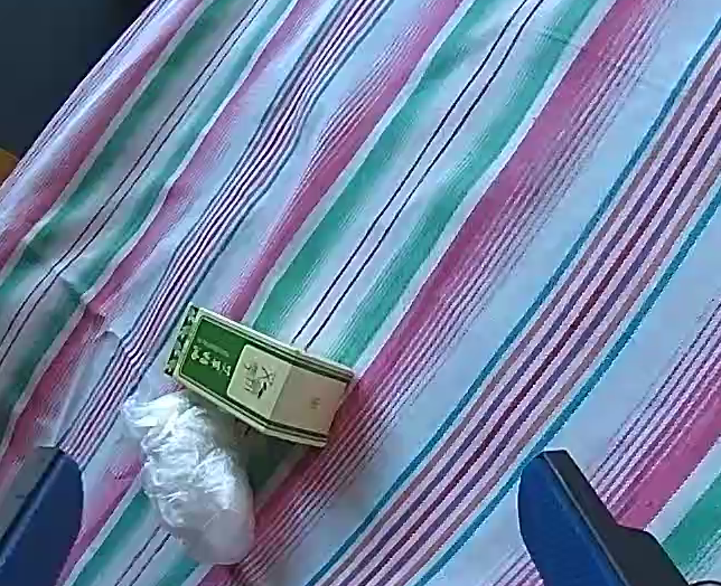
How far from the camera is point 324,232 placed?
0.914 feet

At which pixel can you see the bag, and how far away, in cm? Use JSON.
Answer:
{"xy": [189, 478], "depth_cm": 23.7}

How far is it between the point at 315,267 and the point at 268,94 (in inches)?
4.28

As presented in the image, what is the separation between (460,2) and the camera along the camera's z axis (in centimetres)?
26.8

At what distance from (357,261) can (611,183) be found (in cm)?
10.2

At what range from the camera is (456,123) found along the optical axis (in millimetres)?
251

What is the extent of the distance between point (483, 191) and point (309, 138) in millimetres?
102

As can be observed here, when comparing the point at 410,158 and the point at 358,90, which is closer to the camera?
the point at 410,158

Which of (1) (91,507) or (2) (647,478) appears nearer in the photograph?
(2) (647,478)

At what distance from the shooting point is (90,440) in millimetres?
349

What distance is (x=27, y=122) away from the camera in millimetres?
795

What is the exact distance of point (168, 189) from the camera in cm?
36.6

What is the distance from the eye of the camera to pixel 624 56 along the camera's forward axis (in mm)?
209

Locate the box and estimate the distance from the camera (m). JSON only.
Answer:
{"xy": [262, 389], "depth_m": 0.230}

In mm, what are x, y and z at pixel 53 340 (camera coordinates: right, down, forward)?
(-181, 29, 379)

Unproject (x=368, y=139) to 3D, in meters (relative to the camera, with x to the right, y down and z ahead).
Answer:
(0.004, -0.063, 0.279)

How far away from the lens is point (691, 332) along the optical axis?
6.75 inches

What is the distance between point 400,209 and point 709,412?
136 mm
